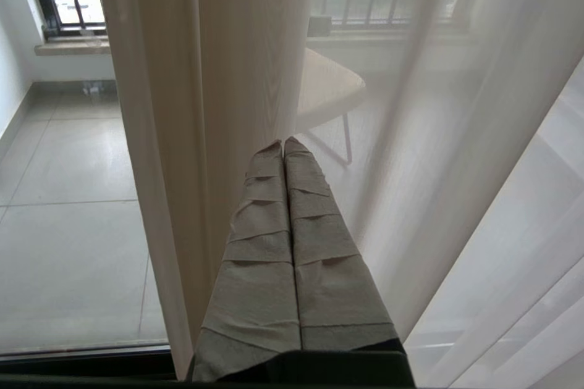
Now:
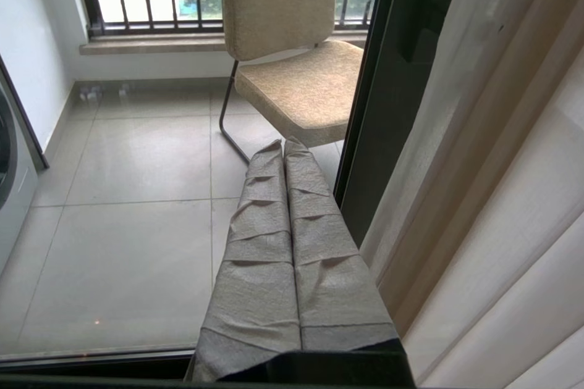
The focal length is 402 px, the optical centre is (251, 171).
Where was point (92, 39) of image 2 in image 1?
[49, 39]
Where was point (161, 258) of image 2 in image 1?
[98, 258]
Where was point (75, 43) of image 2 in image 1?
[30, 44]
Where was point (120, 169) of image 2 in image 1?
[69, 169]
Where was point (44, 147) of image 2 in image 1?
out of view
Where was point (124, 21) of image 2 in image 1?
[80, 22]
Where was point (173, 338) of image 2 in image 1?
[99, 338]
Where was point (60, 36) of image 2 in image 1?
[15, 37]
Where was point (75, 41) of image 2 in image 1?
[30, 41]
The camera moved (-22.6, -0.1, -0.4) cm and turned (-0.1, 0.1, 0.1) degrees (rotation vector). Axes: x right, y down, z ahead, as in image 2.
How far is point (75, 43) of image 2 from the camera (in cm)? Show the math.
Match in image 1: (30, 44)
Lens distortion: small
With the camera's turn undone = (30, 44) rotated by (0.1, -0.1, -0.1) degrees = (29, 43)
Disparity in x = 29 - 75 = -46 px
Pixels from centre = 29 - 251 = -222 px
Depth = (focal length * move right - pixels from centre * move ahead) / disparity = (402 * (-22.6) - (-222) * (-0.4)) / (-46) = (-9085.2 - 88.8) / (-46) = -9174 / (-46) = 199.4 cm
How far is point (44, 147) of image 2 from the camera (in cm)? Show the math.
Match in image 1: out of view, so can't triangulate
Depth by eye ~ 169.8 cm
